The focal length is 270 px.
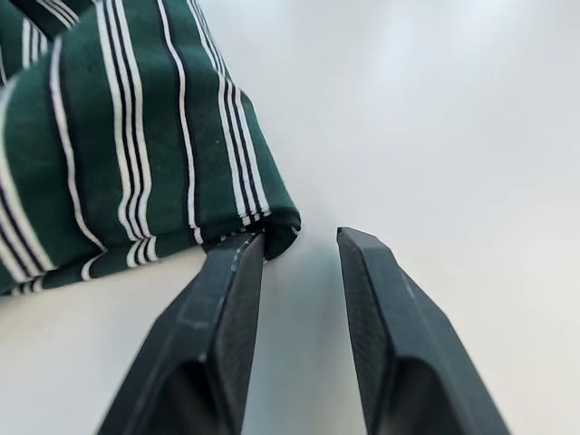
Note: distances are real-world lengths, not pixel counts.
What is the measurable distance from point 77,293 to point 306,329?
0.09 meters

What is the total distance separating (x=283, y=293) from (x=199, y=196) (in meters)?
0.05

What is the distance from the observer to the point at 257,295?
0.274 feet

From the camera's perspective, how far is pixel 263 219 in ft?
0.33

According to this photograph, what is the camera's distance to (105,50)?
9.7cm

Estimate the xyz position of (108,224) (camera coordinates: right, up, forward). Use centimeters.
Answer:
(-6.8, 0.3, 10.1)

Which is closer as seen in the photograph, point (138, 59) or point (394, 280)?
point (394, 280)

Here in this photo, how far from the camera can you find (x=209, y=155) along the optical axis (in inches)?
4.13

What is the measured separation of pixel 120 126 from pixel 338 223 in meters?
0.09

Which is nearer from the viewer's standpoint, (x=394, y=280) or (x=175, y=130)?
(x=394, y=280)

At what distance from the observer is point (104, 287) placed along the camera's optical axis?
0.351ft

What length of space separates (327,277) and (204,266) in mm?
52

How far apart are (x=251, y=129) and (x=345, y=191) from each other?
1.89 inches

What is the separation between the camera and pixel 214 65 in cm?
11.5

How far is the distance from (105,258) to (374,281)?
4.03 inches

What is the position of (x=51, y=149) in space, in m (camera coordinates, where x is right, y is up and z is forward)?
(-0.080, 0.027, 0.090)

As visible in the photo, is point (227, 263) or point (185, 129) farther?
point (185, 129)

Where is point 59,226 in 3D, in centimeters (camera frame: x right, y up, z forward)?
(-8.6, 0.2, 10.1)

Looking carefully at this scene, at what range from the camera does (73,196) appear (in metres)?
0.10

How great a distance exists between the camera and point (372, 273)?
0.07 m

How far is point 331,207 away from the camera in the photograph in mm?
119
